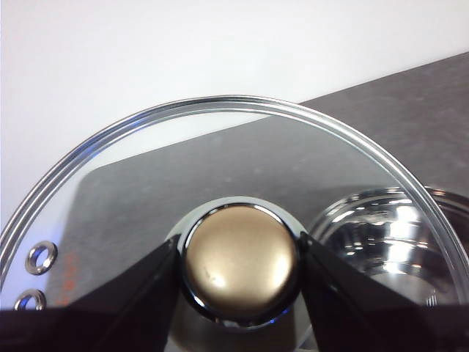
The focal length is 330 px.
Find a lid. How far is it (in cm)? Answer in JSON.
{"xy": [230, 176], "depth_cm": 73.2}
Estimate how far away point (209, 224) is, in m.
0.11
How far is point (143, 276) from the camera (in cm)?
9.5
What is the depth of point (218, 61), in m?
0.77
